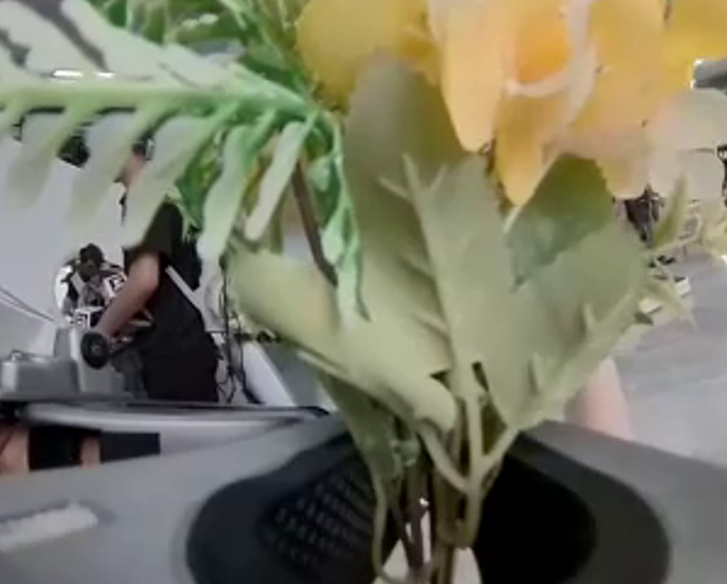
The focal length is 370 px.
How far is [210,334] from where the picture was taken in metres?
1.29

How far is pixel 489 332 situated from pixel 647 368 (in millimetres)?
501

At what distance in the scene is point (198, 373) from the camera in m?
1.29

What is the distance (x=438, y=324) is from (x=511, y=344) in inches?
0.66

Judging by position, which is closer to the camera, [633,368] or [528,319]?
[528,319]

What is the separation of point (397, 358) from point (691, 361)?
52.4cm

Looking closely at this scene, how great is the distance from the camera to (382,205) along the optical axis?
7.0 centimetres

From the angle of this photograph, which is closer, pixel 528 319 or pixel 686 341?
pixel 528 319

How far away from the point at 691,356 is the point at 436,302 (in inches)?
21.08

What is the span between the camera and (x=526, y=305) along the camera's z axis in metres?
0.07

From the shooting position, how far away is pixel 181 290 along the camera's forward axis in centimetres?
119.5

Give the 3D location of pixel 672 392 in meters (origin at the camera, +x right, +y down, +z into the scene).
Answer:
(0.351, 0.134, 0.341)

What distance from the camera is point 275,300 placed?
0.08 metres

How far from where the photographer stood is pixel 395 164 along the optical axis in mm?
67

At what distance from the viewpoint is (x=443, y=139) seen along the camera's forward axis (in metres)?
0.07

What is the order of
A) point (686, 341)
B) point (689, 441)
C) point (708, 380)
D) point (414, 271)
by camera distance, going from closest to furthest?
1. point (414, 271)
2. point (689, 441)
3. point (708, 380)
4. point (686, 341)

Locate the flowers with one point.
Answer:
(453, 91)

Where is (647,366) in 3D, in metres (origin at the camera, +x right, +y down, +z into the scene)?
(0.384, 0.117, 0.419)
